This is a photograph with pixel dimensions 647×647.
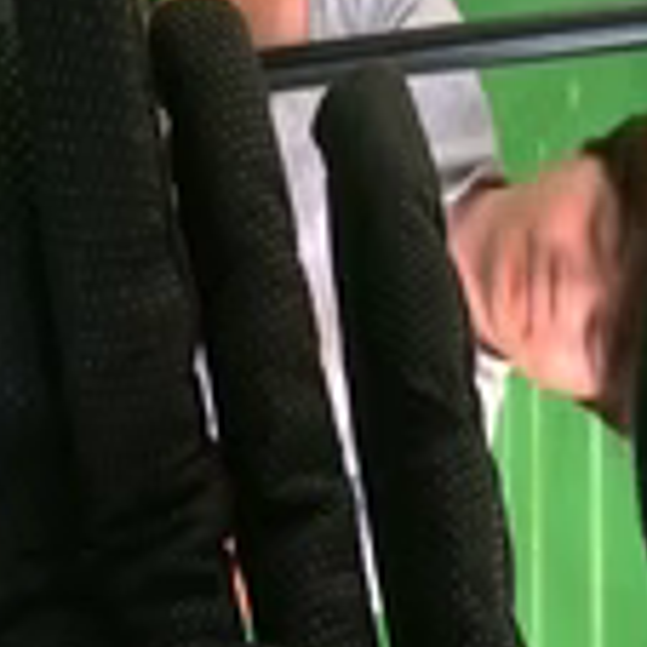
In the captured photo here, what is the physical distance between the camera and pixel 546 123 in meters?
1.290

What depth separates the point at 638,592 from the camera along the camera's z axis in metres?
1.234

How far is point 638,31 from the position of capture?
1.490 ft

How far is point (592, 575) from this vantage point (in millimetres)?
1251

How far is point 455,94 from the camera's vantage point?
2.361 feet

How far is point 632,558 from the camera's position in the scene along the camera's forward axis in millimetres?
1242

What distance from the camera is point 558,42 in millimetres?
466

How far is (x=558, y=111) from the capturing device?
129.1cm
